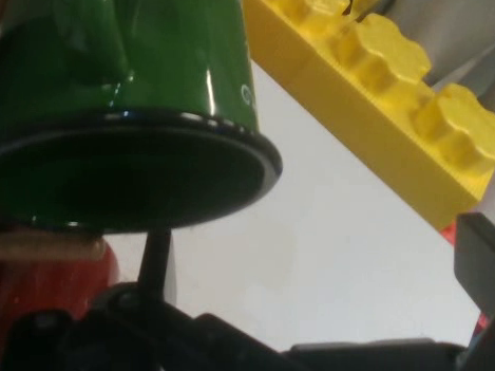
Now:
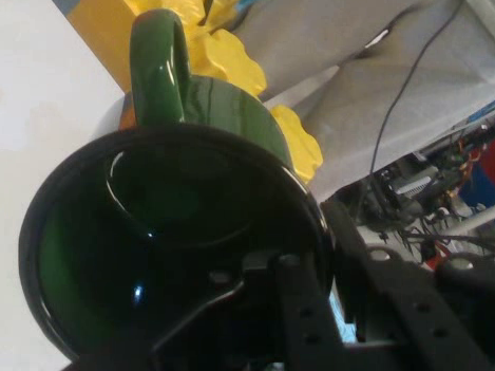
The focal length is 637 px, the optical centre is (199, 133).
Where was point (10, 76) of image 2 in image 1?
hidden
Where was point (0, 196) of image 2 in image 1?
hidden
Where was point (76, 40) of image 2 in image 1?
hidden
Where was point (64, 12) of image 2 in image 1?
hidden
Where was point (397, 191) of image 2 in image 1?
out of view
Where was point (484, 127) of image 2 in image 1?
out of view
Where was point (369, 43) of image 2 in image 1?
out of view
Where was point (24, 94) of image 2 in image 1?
hidden
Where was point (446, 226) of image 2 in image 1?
out of view
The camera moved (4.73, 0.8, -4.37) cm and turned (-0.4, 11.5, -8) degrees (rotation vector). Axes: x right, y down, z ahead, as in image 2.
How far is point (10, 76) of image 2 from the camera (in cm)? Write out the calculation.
In image 1: hidden, so can't triangulate
Estimated depth ≈ 57.7 cm
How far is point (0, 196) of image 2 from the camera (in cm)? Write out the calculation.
In image 1: hidden, so can't triangulate
Estimated depth ≈ 49.9 cm
